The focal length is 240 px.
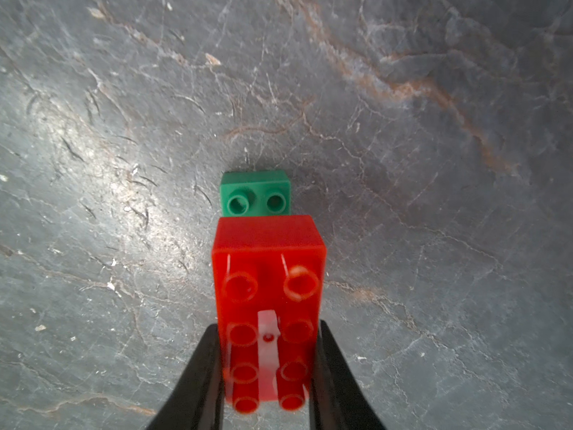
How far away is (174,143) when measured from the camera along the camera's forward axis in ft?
0.362

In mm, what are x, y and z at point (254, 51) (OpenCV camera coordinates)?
(-14, -67, 103)

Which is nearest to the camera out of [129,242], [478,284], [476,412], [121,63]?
[121,63]

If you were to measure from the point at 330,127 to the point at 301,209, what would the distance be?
42mm

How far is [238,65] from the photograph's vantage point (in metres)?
0.103

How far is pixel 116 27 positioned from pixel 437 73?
0.145 m

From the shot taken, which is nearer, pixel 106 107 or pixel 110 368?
pixel 106 107

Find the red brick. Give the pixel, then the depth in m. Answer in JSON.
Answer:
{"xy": [268, 260], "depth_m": 0.070}

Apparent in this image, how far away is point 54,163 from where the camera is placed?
103 mm

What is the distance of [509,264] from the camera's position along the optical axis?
17.6 centimetres

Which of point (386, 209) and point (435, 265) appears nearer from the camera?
point (386, 209)

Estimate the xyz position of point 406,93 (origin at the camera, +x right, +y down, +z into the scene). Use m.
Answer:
(0.057, -0.055, 0.122)

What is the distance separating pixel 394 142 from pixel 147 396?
8.96 inches

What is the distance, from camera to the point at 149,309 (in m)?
0.142

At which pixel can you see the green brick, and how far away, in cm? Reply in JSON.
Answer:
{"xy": [255, 194], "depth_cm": 10.7}

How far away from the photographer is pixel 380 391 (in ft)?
0.677

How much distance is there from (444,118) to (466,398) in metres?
0.226

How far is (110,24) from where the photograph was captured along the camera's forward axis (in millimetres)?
89

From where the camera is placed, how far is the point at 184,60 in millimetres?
99
